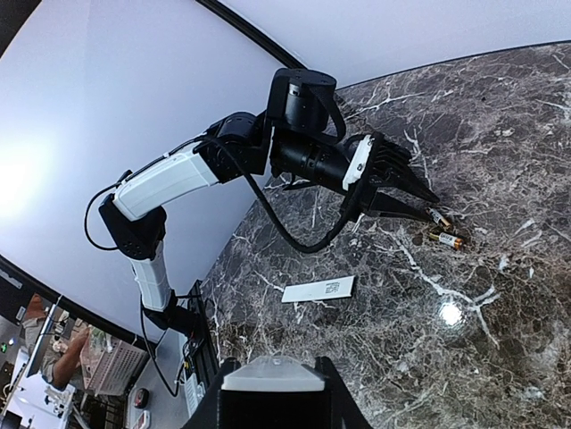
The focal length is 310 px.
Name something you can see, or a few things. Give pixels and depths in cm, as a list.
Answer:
- strip [318,290]: 42.5 cm

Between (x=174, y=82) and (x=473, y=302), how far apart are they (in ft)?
2.829

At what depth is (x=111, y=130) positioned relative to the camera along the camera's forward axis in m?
0.753

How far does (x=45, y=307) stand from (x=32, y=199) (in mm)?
506

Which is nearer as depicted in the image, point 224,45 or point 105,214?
point 105,214

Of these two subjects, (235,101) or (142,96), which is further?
(235,101)

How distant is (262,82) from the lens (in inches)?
34.46

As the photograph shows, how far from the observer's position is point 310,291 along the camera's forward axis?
44.2 centimetres

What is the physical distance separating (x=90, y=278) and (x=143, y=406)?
0.411 metres

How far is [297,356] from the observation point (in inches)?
15.24

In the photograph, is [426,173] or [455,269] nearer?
[455,269]

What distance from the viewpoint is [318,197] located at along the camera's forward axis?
0.579 metres

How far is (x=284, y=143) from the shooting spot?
1.147 feet

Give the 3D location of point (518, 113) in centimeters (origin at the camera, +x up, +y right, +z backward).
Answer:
(12.3, 29.2, -27.6)

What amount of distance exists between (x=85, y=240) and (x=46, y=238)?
0.129 m

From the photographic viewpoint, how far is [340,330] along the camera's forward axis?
1.162ft

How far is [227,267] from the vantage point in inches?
30.36

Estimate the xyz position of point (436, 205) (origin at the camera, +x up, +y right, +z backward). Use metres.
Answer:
(0.012, 0.190, -0.331)
